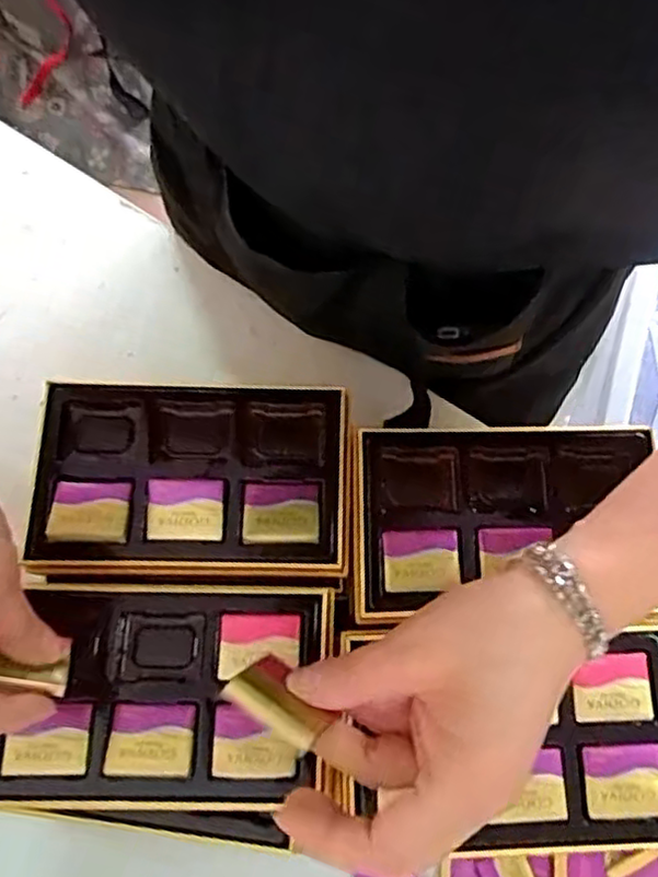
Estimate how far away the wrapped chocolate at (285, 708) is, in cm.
27.2
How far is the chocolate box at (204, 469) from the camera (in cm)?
38.4
